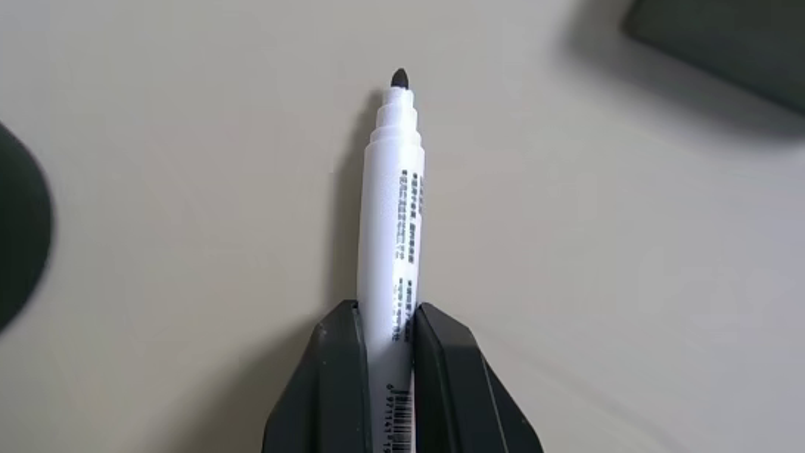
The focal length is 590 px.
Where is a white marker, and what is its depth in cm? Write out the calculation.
Location: (394, 171)
Endpoints: (362, 316), (412, 318)
Span in the image = √((412 - 362)² + (318 - 316)²) = 50 px
Physical span ≈ 1.0 cm
Distance from the camera = focal length × physical span / span in the image = 590 × 1.0 / 50 = 11.8 cm
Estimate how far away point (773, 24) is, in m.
0.12
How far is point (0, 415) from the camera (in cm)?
13.3
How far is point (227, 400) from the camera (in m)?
0.13
